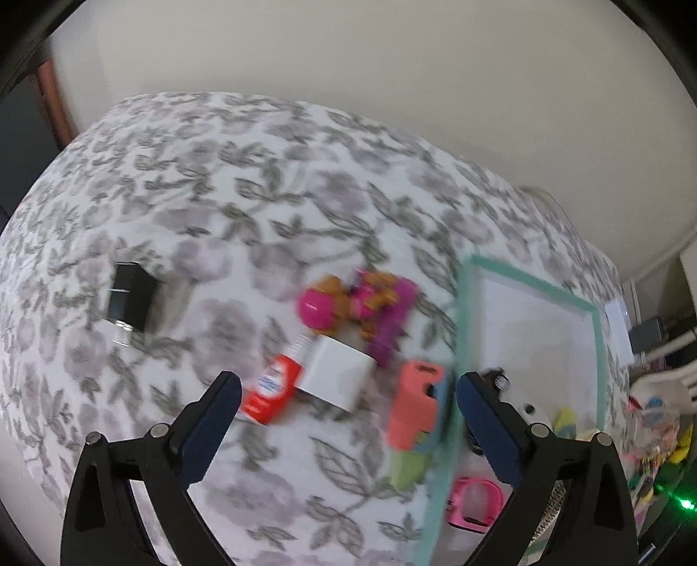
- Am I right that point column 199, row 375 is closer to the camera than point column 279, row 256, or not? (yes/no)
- Yes
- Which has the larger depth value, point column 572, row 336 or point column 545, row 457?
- Point column 572, row 336
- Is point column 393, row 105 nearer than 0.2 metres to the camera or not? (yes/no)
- No
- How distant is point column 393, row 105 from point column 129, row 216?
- About 0.41 metres
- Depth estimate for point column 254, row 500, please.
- About 0.15 metres
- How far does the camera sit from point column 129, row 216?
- About 0.23 metres
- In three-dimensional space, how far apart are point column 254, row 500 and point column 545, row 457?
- About 0.19 metres
